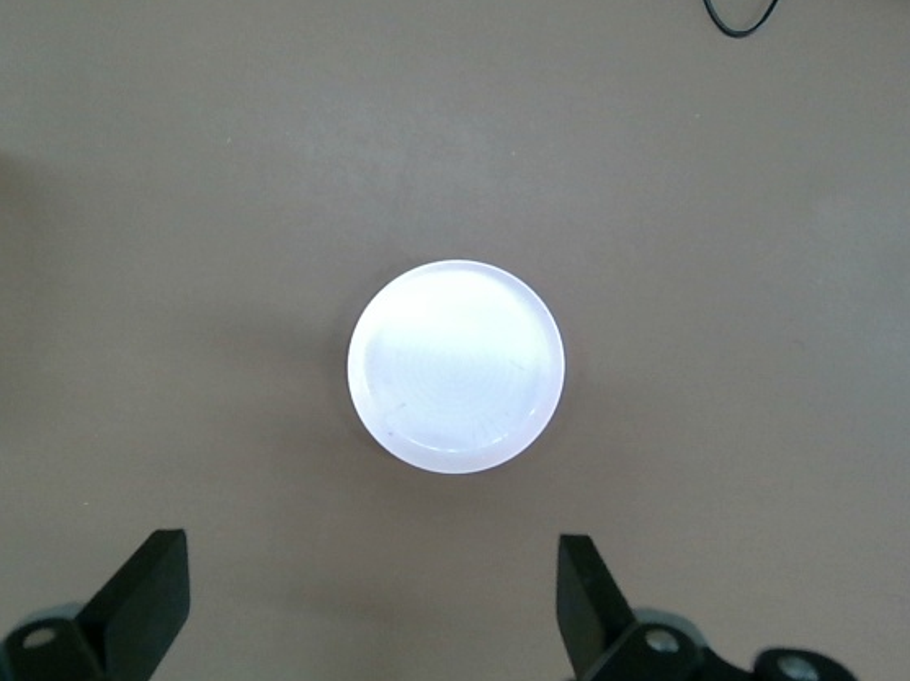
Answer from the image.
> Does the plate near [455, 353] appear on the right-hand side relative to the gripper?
yes
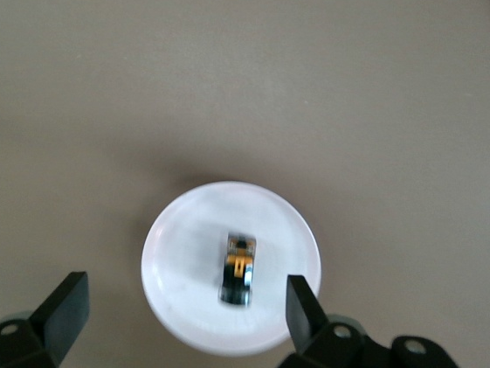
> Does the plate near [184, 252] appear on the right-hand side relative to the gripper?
no
